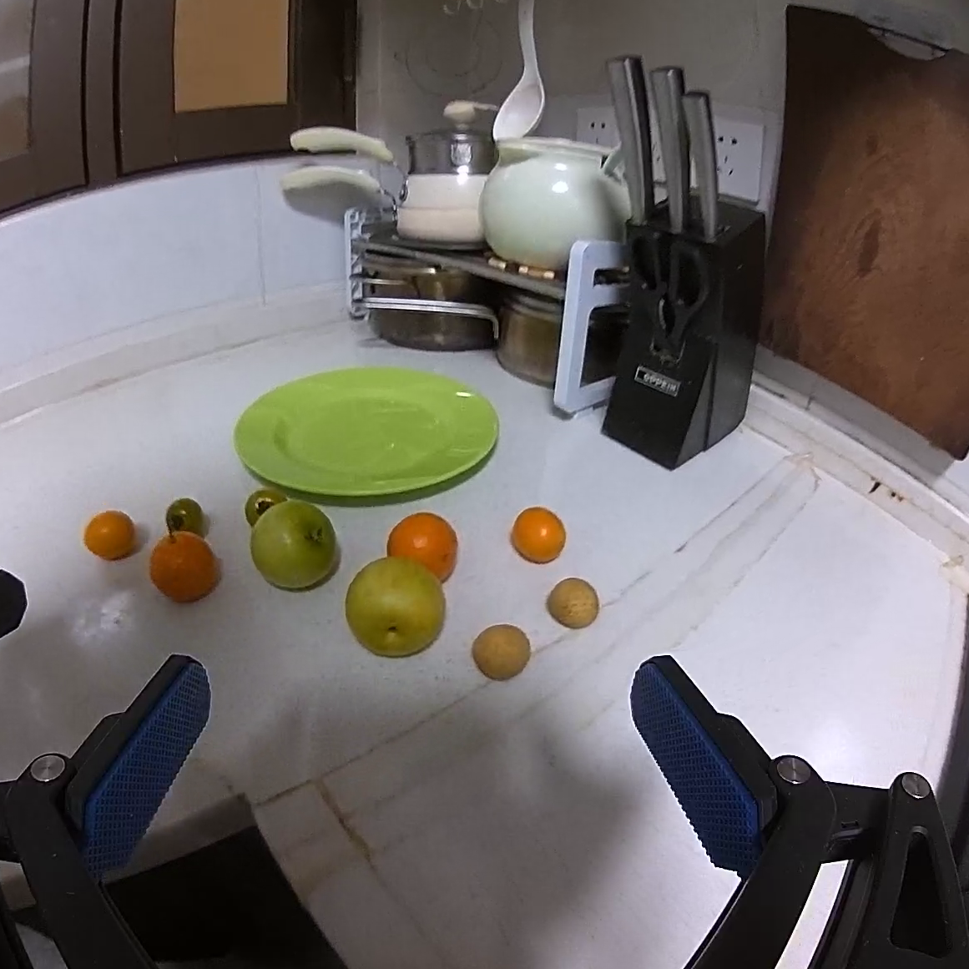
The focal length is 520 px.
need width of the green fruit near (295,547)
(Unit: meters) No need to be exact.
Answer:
Looks like 0.05m.
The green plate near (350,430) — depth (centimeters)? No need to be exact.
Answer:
The depth is 44cm.
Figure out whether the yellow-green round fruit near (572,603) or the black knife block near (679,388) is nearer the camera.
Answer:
The yellow-green round fruit is nearer.
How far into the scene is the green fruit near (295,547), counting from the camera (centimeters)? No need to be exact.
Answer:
Close to 27cm.
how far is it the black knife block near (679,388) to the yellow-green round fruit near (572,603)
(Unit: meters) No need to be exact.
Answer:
About 0.23m apart.
